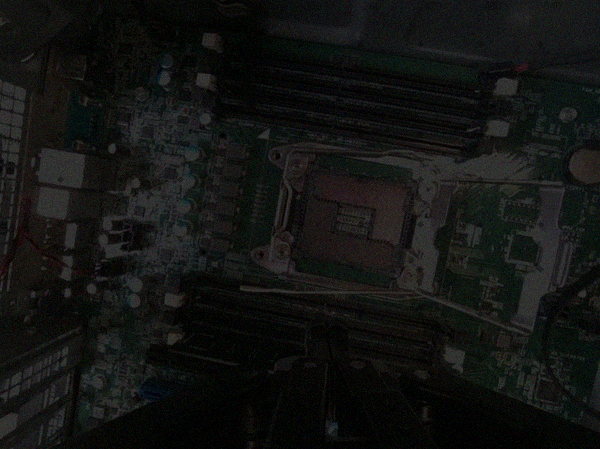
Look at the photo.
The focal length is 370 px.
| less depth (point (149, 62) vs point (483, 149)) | point (483, 149) |
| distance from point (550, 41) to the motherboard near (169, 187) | 19.7 cm |
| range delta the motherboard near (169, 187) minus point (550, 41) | 5.1 cm |
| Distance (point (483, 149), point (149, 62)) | 18.4 cm |
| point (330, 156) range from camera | 19.9 cm |
